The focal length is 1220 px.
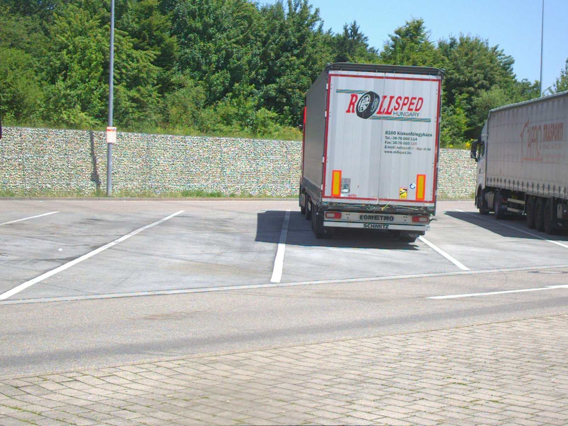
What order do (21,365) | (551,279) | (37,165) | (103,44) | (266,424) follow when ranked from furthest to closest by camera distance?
(103,44) → (37,165) → (551,279) → (21,365) → (266,424)

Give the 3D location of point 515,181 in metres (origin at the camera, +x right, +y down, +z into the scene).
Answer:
(7.87, -1.06, 41.29)

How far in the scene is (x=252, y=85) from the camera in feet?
188

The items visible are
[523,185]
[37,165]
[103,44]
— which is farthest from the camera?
[103,44]

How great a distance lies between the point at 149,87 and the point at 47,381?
4526 centimetres

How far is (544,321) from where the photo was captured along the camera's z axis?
12.3m

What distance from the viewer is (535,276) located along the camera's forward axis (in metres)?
21.1

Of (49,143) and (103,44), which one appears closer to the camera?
(49,143)

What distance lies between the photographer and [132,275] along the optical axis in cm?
1923

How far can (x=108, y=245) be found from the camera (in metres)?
24.7

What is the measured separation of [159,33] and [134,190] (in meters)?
9.61

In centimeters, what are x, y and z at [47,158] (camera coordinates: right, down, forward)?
(-905, -207, 4664)

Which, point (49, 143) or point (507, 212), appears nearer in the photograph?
point (507, 212)

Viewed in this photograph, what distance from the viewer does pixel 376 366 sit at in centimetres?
928

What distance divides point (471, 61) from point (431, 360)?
6245 cm

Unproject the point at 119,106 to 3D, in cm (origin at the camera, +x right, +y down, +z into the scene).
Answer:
(-702, -452, 5193)

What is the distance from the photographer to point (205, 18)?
57.5 meters

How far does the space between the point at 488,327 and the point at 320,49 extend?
5065cm

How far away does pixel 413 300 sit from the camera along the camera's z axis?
16024 millimetres

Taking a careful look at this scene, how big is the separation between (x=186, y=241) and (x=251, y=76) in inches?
1255

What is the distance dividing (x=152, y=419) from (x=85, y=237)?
19496 mm

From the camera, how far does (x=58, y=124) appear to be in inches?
1951

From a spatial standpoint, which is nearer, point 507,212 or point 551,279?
point 551,279
